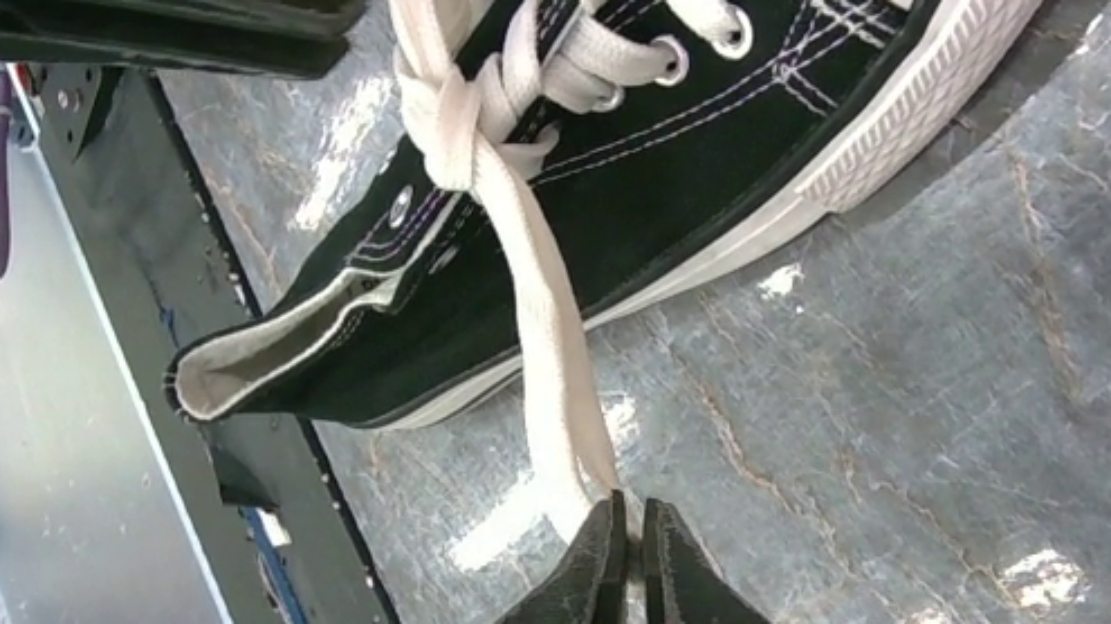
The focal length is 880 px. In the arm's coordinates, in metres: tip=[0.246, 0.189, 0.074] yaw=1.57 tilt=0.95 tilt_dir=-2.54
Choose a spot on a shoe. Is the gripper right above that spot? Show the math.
Shoe: pixel (723, 48)
Where the gripper would land: (816, 463)
Error right in the picture: about 0.000 m
Error up in the picture: about 0.083 m
Picture right, in the arm's axes = (cos(yaw), sin(yaw)) = (cos(1.57), sin(1.57)) = (0.001, 1.000)
Picture up, in the arm's axes = (-sin(yaw), cos(yaw)) = (-1.000, 0.001)
Move = error right * picture right + error up * picture up = 0.000 * (0.001, 1.000) + 0.083 * (-1.000, 0.001) = (-0.083, 0.000) m
Goal = tip + move = (0.246, 0.189) + (-0.083, 0.000) = (0.163, 0.189) m
Length of the move = sqrt((-0.083)^2 + 0.000^2) = 0.083 m
Lined up (within 0.02 m)? 0.083 >= 0.02, so no
